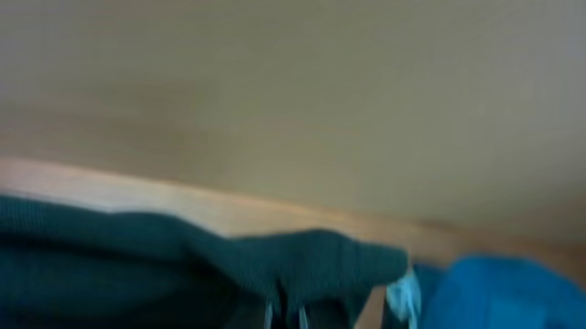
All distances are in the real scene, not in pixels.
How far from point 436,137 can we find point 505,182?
0.508 ft

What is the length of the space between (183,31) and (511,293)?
0.481 meters

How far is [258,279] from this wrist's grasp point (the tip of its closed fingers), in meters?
0.020

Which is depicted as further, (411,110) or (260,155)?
(260,155)

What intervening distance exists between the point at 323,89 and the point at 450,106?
6.02 inches

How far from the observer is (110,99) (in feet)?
1.483

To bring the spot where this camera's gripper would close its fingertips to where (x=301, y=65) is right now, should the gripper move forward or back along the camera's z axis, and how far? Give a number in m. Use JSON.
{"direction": "forward", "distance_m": 0.245}

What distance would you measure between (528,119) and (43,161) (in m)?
0.877

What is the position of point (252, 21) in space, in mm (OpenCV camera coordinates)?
(-39, -145, 301)

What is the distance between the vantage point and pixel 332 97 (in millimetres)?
374

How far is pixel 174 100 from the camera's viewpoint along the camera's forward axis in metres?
0.431

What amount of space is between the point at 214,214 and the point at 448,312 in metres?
0.406

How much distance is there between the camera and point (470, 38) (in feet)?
0.913

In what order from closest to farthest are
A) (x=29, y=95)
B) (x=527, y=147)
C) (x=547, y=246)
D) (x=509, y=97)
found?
(x=509, y=97) → (x=527, y=147) → (x=29, y=95) → (x=547, y=246)

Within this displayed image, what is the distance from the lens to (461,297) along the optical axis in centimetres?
35.3

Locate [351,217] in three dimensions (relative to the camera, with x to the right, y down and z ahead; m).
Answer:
(0.115, 0.104, 0.564)

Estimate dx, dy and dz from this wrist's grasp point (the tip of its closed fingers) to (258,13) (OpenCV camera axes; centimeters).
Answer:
(-3.1, -18.3, 19.7)

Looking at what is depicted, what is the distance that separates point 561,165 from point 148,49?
56.3cm

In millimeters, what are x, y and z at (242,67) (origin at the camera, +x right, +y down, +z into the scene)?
(-58, -116, 357)

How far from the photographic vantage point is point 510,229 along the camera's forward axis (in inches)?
21.51

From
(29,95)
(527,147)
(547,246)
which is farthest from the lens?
(547,246)

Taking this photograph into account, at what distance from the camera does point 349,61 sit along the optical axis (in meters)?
0.324

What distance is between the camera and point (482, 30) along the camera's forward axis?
0.270 metres

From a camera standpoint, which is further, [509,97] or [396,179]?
[396,179]

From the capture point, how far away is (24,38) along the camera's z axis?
1.242ft

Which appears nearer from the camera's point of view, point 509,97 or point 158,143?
point 509,97

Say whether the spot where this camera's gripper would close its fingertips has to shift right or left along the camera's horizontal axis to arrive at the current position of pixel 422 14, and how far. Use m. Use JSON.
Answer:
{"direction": "right", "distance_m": 0.120}
